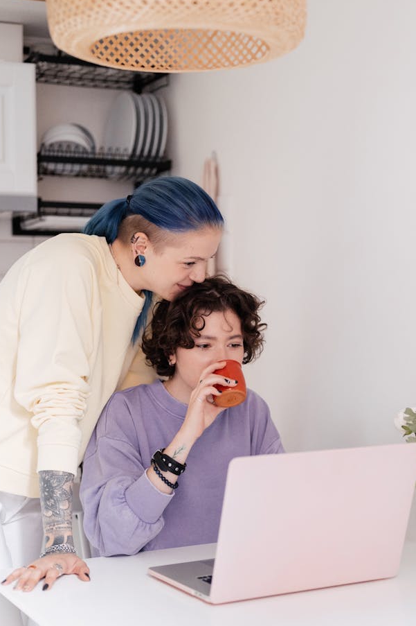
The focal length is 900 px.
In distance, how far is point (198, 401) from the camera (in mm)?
1599

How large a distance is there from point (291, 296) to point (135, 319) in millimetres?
616

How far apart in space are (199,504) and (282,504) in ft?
1.57

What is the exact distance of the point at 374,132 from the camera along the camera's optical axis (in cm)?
197

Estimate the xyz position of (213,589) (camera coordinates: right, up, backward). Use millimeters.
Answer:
(8, -400, -1310)

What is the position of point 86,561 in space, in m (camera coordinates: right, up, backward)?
(-0.21, -0.44, -1.59)

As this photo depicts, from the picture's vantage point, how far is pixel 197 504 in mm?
1759

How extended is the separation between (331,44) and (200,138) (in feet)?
2.86

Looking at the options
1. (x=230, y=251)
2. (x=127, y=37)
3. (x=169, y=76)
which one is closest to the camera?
(x=127, y=37)

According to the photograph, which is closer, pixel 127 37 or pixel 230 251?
pixel 127 37

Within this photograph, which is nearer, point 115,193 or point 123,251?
point 123,251

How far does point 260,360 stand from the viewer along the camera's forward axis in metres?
2.53

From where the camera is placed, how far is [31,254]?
168cm

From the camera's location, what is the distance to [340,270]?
210cm

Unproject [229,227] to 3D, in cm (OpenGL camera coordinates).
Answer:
(6, 26, -269)

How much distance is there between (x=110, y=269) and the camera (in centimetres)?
177

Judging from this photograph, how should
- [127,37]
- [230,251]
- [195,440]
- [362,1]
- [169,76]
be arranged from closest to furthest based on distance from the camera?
[127,37] → [195,440] → [362,1] → [230,251] → [169,76]

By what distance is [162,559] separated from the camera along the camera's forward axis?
1613 millimetres

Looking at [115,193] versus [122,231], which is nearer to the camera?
[122,231]

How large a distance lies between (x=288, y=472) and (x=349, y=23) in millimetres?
1192

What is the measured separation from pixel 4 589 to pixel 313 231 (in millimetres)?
1168

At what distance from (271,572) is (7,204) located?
187cm

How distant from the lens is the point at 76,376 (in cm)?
159
